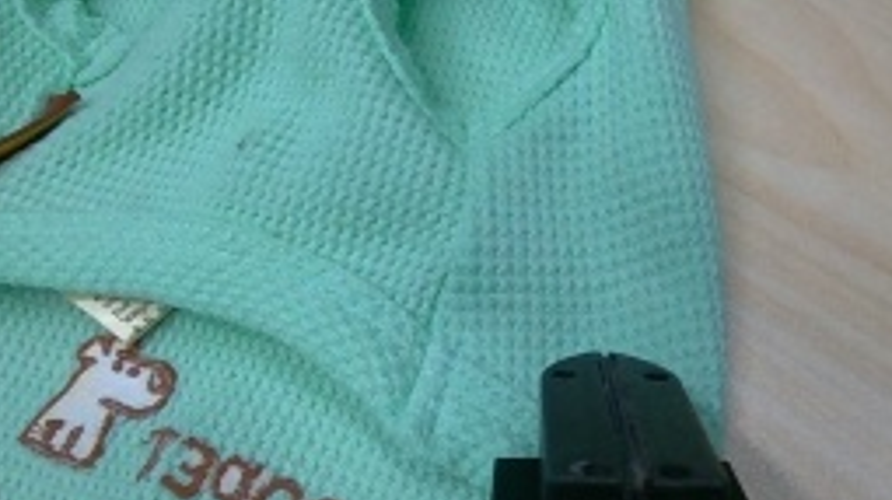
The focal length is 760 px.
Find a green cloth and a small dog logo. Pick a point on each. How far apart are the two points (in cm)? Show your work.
Green cloth: pixel (372, 162), depth ≈ 13.6 cm
Small dog logo: pixel (124, 386), depth ≈ 13.2 cm
Difference across the image ≈ 5.8 cm
Depth difference = 13.6 − 13.2 = 0.4 cm
Straight-line distance = √(difference across the image² + depth difference²) = √(5.8² + 0.4²) = 5.8 cm
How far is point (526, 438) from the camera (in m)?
0.100
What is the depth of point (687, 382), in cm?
11.9
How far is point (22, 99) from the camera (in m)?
0.159
